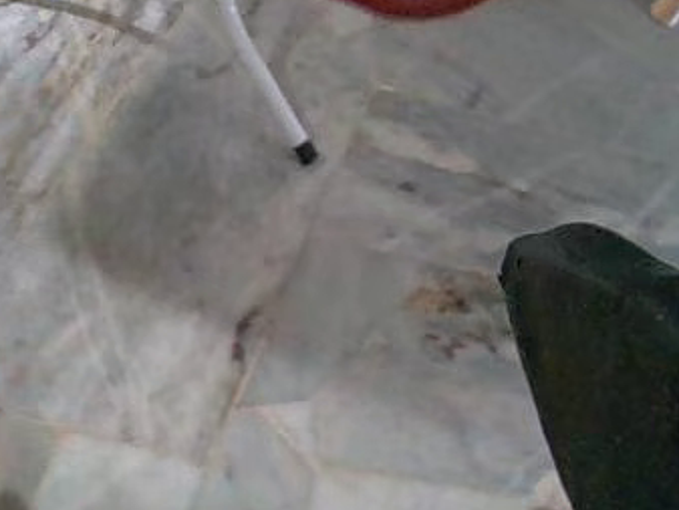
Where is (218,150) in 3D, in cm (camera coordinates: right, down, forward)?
(-16.5, -14.2, 109.2)

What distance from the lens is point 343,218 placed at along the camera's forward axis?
111.0cm

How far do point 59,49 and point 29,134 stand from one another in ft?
0.520

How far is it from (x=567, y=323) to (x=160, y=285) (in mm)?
893

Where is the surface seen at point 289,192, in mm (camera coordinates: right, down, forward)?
(-70, -85, 1100)

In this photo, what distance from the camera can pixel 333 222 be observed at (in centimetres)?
110.1

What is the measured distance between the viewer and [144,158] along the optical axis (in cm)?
103.7

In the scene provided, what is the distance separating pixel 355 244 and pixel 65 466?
1.547 feet

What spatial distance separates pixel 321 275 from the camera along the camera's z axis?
3.437 ft

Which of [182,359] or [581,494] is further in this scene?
[182,359]

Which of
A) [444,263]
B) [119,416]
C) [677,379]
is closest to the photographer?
[677,379]

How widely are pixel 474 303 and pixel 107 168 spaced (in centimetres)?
51.2

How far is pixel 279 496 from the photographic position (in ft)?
2.890

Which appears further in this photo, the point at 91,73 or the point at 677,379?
the point at 91,73

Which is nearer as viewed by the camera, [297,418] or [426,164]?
[297,418]

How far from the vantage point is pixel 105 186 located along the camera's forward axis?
0.992 meters

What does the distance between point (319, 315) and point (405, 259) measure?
166 millimetres

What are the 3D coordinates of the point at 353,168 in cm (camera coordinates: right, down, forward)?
(1.7, -12.4, 116.6)

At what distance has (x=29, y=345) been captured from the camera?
851mm

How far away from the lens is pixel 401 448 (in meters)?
0.965

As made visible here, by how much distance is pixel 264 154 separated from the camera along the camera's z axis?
3.669 feet

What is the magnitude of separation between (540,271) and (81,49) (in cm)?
110.5

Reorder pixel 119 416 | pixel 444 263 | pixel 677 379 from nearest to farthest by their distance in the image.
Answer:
1. pixel 677 379
2. pixel 119 416
3. pixel 444 263
